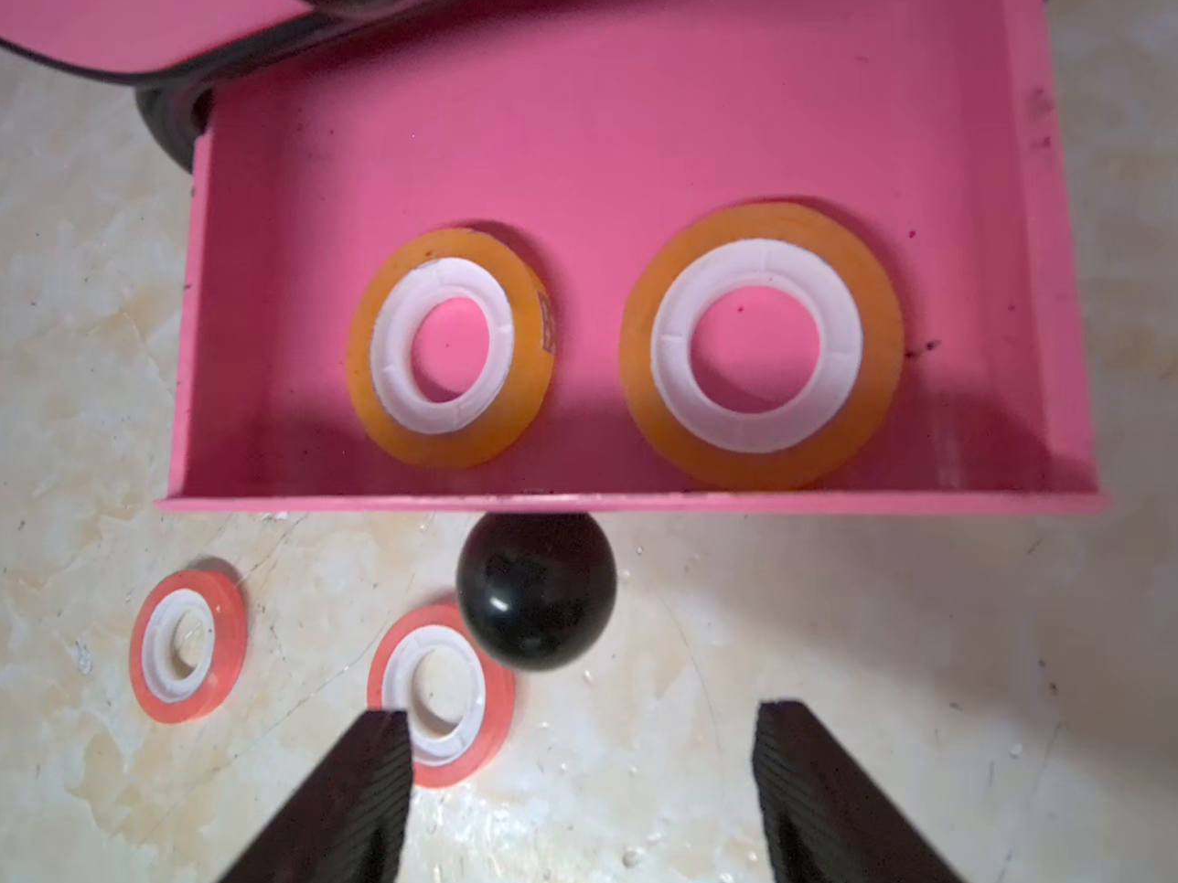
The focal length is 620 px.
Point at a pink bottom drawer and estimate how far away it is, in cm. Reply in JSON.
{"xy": [809, 50], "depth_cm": 12.8}
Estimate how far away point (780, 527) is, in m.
0.185
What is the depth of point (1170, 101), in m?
0.174
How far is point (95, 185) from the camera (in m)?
0.353
